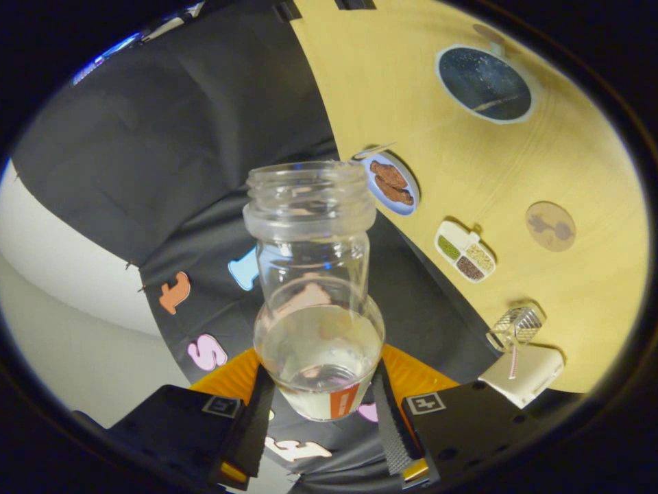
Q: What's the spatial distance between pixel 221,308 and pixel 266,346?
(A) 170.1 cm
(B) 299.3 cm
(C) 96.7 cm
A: C
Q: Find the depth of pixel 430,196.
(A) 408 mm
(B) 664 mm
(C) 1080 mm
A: A
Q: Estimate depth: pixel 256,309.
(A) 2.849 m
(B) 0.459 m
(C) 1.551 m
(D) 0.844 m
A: D
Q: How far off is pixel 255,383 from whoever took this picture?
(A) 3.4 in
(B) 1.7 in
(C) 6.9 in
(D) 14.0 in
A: A
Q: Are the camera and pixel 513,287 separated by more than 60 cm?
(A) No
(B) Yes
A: A
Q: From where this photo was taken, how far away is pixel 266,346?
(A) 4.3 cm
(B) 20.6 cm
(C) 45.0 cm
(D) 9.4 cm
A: D
